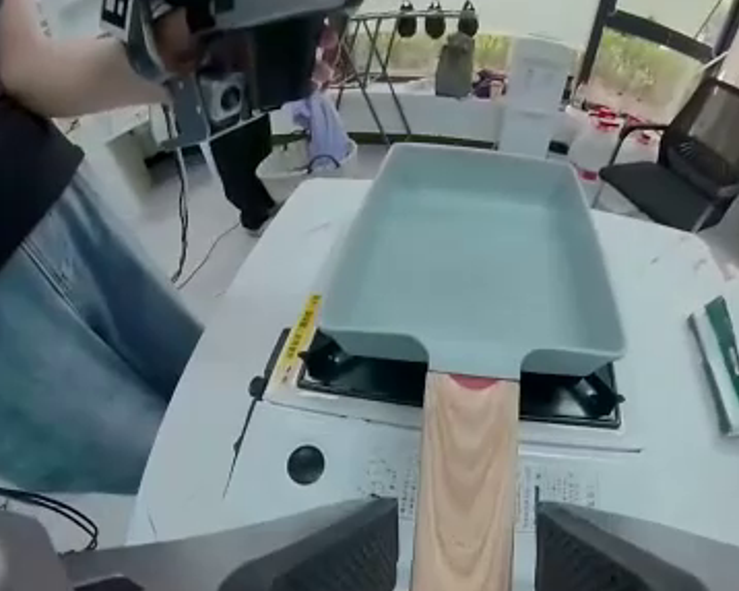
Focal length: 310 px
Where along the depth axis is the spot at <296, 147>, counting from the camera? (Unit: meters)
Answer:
Looks like 1.646 m.
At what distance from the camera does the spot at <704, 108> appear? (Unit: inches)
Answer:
About 37.2 in.
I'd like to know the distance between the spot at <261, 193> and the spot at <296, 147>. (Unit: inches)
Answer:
Around 11.3 in.
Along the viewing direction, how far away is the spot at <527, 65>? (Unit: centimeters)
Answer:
Its depth is about 153.6 cm.
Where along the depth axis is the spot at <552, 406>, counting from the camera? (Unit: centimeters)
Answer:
It's 16.8 cm away.
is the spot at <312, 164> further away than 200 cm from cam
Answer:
no
